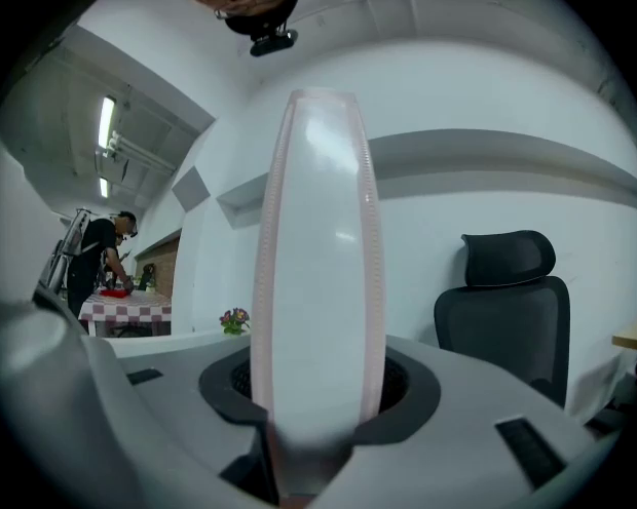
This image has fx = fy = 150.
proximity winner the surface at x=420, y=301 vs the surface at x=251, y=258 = surface at x=420, y=301
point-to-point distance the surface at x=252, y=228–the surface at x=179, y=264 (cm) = 57.2
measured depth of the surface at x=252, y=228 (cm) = 80.1
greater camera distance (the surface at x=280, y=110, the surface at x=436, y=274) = surface at x=280, y=110
